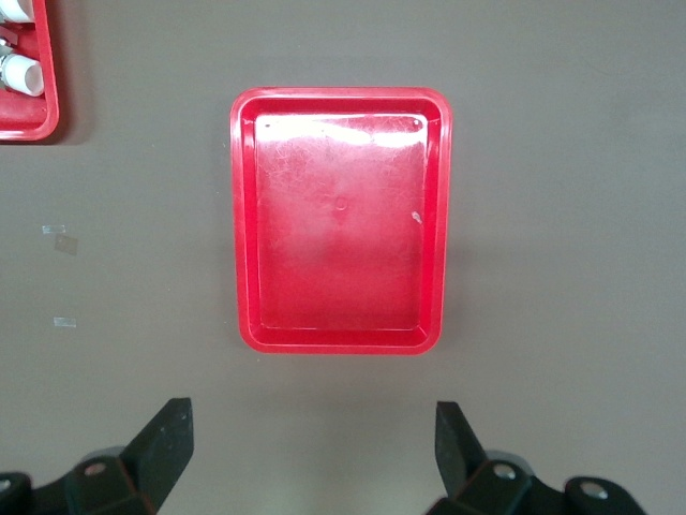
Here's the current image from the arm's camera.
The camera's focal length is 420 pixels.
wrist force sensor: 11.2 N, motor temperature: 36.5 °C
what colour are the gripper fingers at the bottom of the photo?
black
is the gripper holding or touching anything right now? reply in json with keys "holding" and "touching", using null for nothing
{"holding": null, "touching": null}
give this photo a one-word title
tray
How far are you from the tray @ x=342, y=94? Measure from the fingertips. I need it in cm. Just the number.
40.9
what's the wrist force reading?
11.2 N
